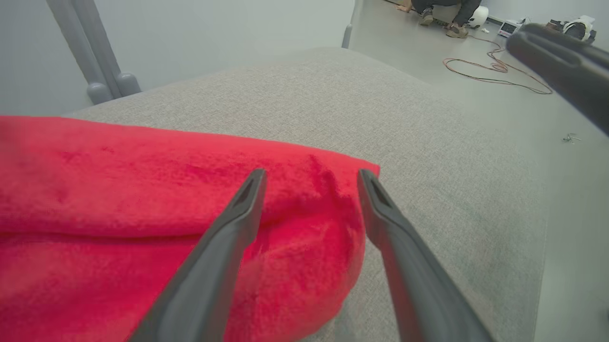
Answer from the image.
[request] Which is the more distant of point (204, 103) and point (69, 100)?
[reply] point (69, 100)
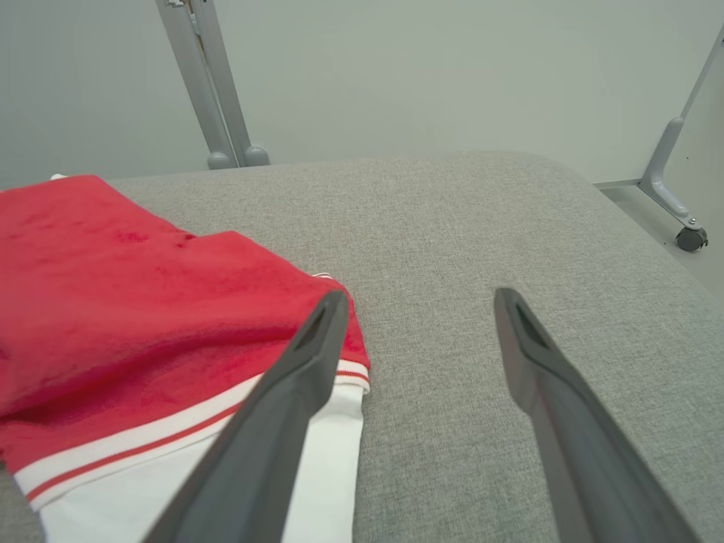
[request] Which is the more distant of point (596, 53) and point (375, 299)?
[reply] point (596, 53)
